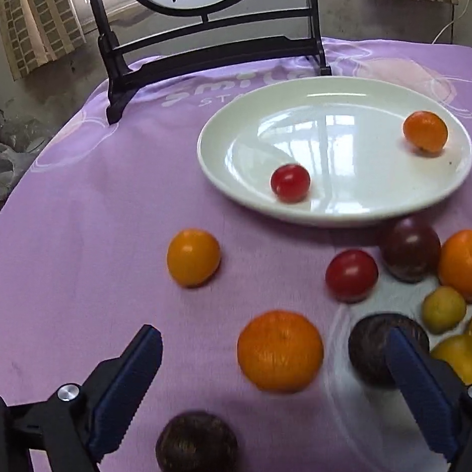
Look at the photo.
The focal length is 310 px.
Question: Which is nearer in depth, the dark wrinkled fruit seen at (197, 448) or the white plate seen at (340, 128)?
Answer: dark wrinkled fruit

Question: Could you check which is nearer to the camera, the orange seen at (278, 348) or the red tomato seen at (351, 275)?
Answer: orange

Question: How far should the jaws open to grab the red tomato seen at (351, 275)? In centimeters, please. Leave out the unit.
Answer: 3.0

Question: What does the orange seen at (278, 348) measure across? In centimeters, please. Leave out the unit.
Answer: 4.2

